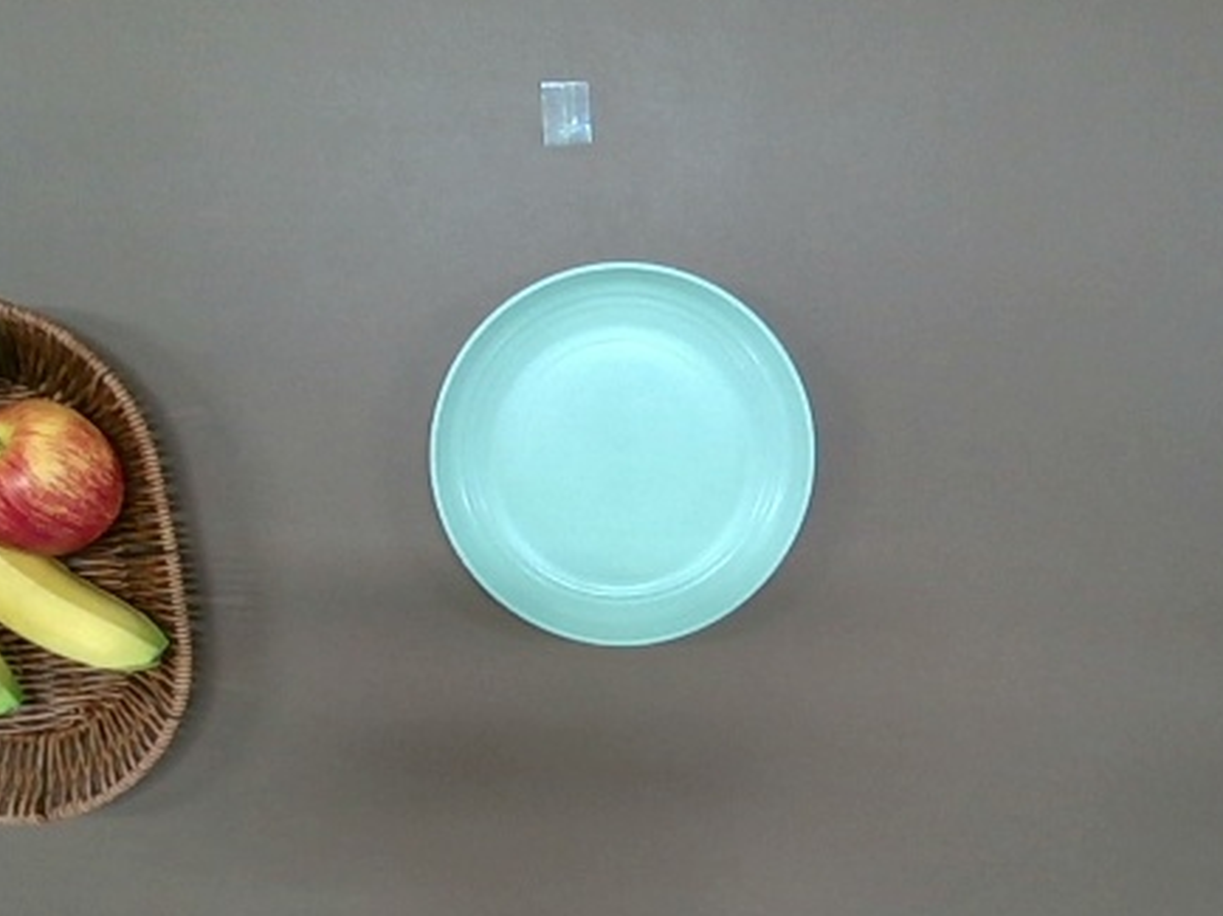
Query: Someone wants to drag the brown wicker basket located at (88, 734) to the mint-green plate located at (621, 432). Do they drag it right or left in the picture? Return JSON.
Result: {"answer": "right"}
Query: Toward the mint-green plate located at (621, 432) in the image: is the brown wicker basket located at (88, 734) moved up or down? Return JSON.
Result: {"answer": "up"}
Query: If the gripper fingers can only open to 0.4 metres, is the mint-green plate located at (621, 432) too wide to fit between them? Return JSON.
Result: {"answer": false}
